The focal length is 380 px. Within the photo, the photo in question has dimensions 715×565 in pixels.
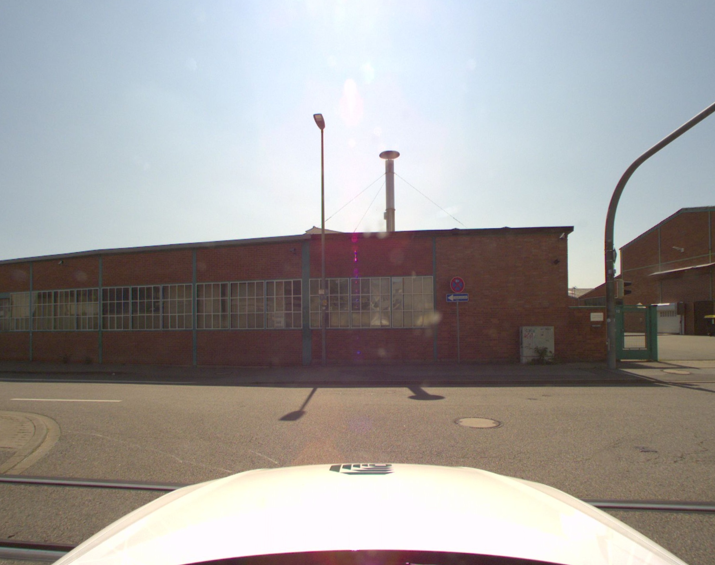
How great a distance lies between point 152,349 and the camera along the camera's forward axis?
1670 cm

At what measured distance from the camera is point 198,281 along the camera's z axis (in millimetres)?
16505

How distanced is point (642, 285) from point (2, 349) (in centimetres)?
4340

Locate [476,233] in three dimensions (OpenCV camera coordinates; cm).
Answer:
(454, -182, 1479)

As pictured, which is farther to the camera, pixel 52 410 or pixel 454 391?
pixel 454 391

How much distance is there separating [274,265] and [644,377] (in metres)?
13.2

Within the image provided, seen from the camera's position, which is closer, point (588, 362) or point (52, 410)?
point (52, 410)

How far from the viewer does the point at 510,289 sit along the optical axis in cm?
1462

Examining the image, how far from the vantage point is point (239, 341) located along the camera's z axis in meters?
15.8

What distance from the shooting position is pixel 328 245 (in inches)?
606

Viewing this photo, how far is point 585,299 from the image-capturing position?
38485 millimetres

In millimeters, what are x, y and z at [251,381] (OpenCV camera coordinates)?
(-3340, 3087, 11748)

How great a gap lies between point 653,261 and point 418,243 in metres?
25.5

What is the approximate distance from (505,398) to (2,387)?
14.9 m

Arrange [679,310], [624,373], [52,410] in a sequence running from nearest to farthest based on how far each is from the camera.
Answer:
[52,410]
[624,373]
[679,310]

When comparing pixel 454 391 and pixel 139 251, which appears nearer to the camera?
pixel 454 391

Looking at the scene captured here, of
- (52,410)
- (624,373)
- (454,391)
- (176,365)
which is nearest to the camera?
(52,410)

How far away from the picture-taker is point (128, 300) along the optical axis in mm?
18095

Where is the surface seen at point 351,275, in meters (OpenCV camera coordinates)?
(-0.22, -0.24, 15.19)

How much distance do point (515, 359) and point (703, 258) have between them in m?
21.2

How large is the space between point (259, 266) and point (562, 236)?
11849 mm

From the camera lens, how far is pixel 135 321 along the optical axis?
17.7m

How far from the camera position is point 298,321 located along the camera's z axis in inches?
688
